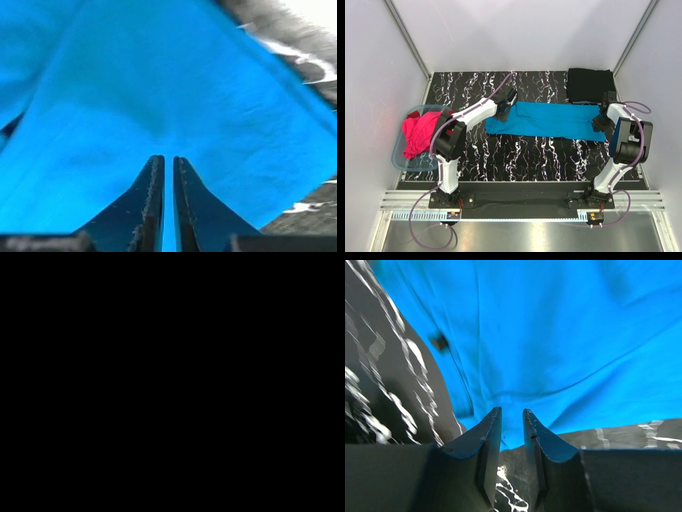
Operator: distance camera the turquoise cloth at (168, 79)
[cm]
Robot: 14.3 centimeters
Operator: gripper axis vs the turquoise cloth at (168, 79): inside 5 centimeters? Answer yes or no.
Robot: Yes
